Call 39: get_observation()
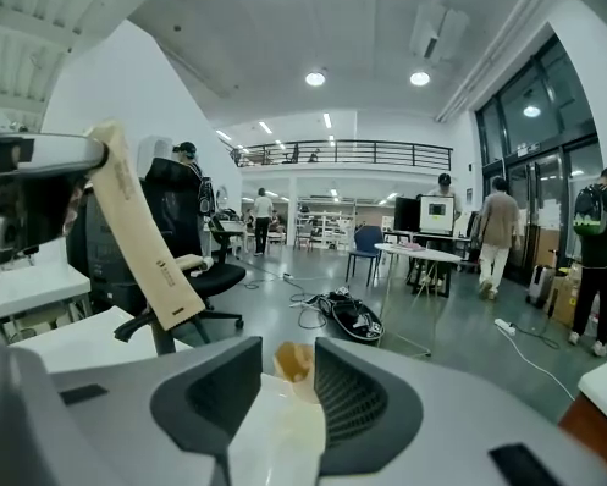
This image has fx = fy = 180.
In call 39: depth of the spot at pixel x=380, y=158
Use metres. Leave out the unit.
5.20
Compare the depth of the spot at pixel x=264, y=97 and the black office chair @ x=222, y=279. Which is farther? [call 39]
spot at pixel x=264, y=97
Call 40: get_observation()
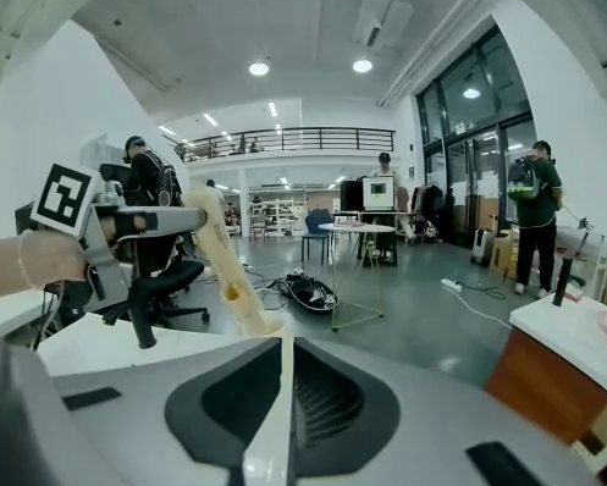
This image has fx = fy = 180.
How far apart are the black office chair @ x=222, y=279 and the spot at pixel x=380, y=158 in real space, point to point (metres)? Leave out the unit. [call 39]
5.82
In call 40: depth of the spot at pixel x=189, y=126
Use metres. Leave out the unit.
5.61
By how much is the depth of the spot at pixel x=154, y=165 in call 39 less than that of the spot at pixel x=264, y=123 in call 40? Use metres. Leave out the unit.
5.21
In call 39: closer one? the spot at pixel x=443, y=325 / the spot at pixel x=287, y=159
spot at pixel x=443, y=325
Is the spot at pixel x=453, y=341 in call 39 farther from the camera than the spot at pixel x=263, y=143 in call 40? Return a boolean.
false
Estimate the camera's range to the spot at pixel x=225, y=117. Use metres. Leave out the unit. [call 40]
5.63
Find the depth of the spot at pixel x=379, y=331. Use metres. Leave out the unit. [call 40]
1.12
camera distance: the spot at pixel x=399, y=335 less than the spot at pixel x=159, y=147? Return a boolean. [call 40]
true
